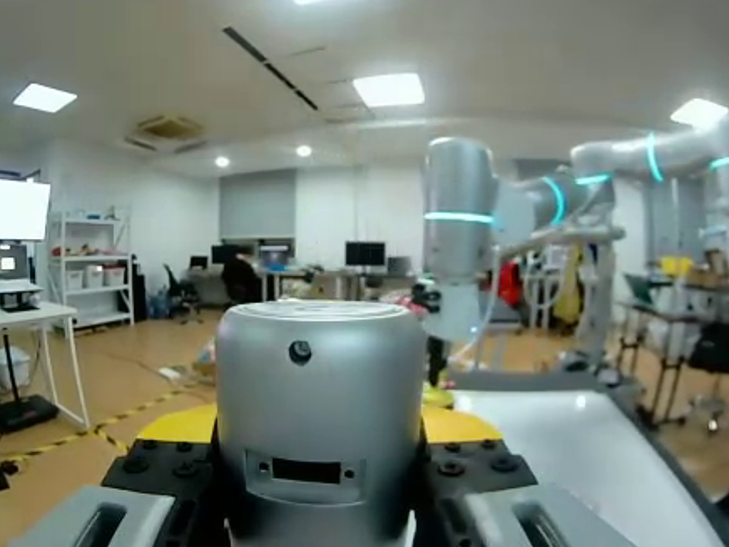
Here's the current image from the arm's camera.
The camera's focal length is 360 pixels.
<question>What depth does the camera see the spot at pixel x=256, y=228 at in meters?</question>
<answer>5.41</answer>
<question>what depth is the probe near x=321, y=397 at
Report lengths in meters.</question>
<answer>0.07</answer>
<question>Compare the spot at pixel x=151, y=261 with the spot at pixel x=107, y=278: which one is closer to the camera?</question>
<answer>spot at pixel x=107, y=278</answer>
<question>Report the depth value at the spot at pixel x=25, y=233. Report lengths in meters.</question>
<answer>1.34</answer>
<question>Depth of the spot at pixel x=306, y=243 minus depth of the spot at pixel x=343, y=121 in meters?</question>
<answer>1.43</answer>
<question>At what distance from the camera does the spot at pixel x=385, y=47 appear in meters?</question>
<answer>2.36</answer>
